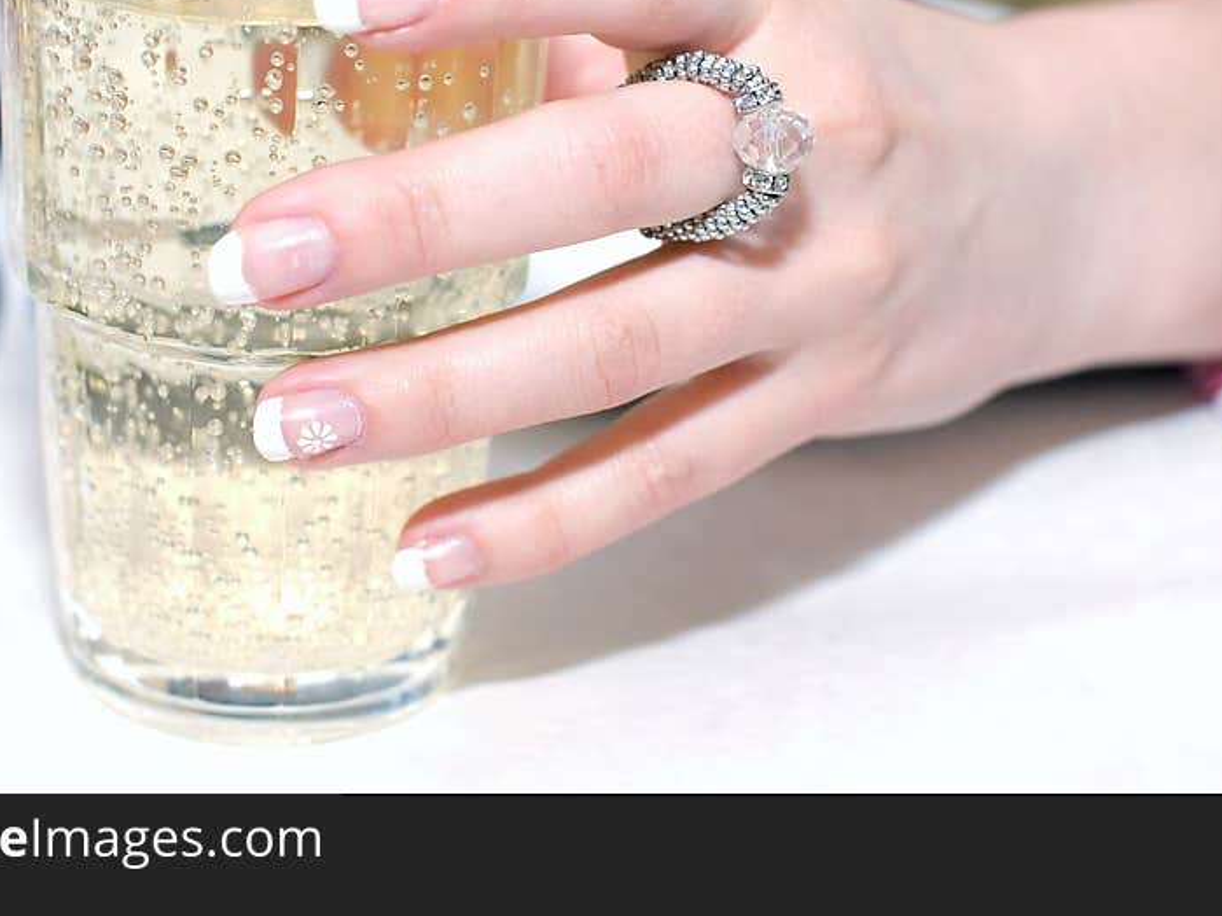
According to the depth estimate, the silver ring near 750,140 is 14 inches from the camera.
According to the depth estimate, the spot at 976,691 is 16 inches from the camera.
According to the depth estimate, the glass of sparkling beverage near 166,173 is 14 inches from the camera.
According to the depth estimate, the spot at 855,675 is 16 inches from the camera.
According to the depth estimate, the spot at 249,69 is 14 inches from the camera.
